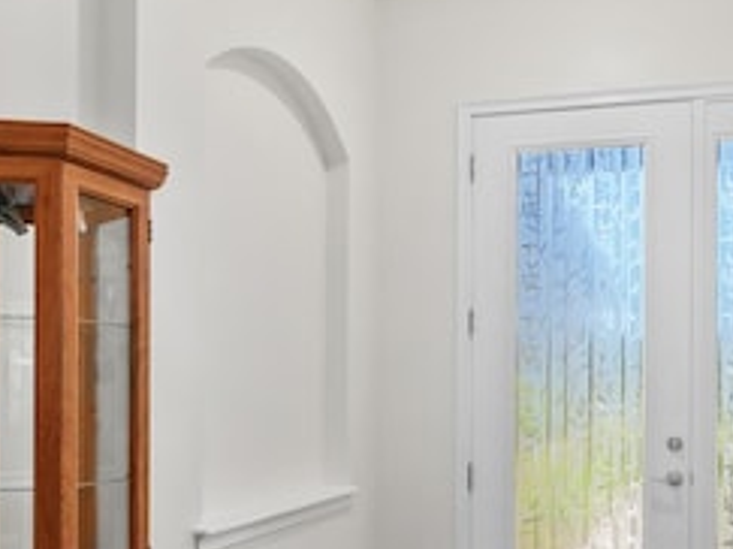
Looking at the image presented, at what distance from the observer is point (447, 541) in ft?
12.0

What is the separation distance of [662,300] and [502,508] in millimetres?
1132

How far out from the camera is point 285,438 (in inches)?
130

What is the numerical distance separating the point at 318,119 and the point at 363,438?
4.39 feet

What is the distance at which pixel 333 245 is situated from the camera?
3737 millimetres

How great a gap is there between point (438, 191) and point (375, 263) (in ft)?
1.41

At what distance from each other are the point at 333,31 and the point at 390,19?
54cm

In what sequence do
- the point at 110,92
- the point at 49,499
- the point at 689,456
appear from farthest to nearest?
1. the point at 689,456
2. the point at 110,92
3. the point at 49,499

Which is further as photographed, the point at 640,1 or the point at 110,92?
the point at 640,1

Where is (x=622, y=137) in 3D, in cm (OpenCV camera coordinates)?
(110, -57, 363)

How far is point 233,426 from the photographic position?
117 inches

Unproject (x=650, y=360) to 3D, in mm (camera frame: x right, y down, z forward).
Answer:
(1193, 358, 3441)

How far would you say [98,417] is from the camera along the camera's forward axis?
1963 mm

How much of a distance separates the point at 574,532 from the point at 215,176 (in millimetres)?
2032

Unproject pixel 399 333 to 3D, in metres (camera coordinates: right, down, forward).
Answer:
(0.17, 0.28, 3.90)

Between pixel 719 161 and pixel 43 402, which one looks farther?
pixel 719 161

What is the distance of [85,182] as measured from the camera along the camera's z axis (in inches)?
74.7

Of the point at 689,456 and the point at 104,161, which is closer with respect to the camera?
the point at 104,161

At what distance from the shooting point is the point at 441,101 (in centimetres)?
396

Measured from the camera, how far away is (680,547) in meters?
3.29

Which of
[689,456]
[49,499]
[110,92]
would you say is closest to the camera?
[49,499]

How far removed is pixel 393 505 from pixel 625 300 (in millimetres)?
1382

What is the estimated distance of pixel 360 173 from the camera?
12.7ft
